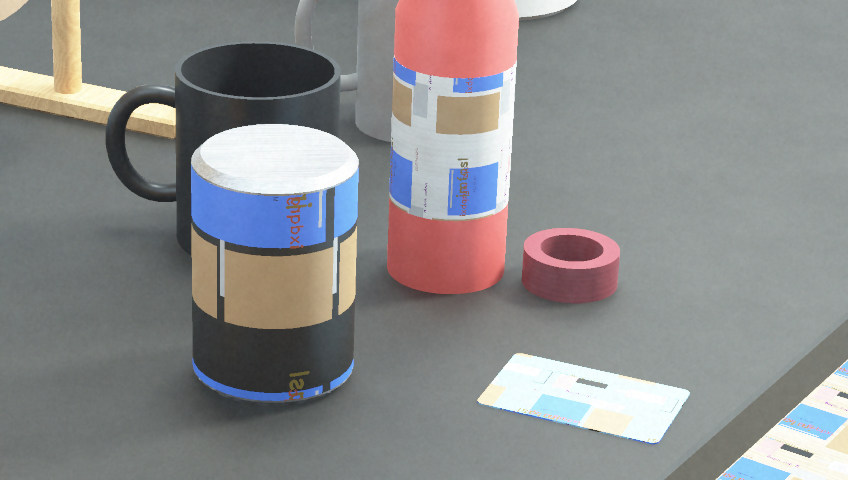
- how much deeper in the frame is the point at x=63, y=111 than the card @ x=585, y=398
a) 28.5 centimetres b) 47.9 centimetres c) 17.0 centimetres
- a) 28.5 centimetres
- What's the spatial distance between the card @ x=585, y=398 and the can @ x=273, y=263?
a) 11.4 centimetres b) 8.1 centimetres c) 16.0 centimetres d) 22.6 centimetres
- c) 16.0 centimetres
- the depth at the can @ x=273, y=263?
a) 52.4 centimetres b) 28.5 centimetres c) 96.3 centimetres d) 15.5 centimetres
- c) 96.3 centimetres
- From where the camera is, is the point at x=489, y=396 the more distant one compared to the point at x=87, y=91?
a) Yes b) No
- b) No
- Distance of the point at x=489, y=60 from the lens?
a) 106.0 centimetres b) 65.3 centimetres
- a) 106.0 centimetres
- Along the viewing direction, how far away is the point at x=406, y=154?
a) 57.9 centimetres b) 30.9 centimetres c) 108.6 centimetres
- c) 108.6 centimetres
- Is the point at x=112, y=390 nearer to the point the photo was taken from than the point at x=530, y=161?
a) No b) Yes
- b) Yes
